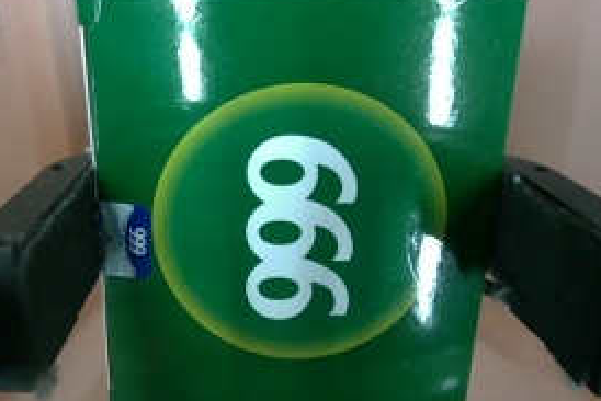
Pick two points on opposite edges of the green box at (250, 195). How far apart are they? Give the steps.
Actual span: about 7.1 cm
Opposite edges: (101, 195), (496, 195)
Apparent span = 496 - 101 = 395 px
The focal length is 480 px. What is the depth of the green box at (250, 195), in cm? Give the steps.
Distance from the camera = focal length * actual span / apparent span = 480 * 7.1 / 395 = 8.6 cm
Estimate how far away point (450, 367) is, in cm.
9.1
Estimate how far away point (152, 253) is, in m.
0.09
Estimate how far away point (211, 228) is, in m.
0.09
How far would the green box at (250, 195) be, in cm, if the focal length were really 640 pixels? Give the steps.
Distance from the camera = focal length * actual span / apparent span = 640 * 7.1 / 395 = 11.5 cm
